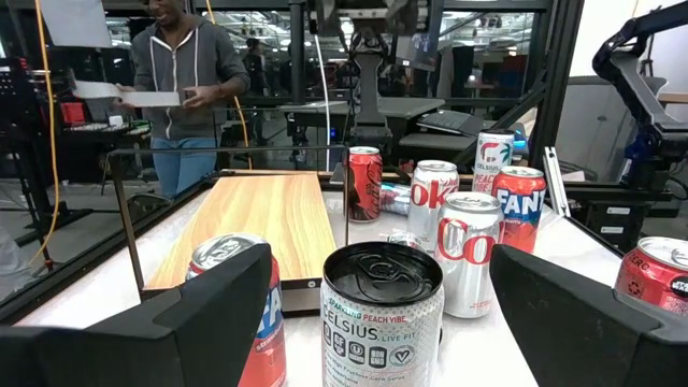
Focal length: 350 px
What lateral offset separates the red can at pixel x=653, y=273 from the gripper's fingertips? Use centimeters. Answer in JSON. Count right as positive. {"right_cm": 20.4}
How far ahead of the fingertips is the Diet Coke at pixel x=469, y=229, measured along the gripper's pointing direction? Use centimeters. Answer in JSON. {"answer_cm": 19.6}
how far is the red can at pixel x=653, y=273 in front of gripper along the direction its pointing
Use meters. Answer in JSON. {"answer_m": 0.113}
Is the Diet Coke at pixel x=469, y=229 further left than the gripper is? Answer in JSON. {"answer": false}
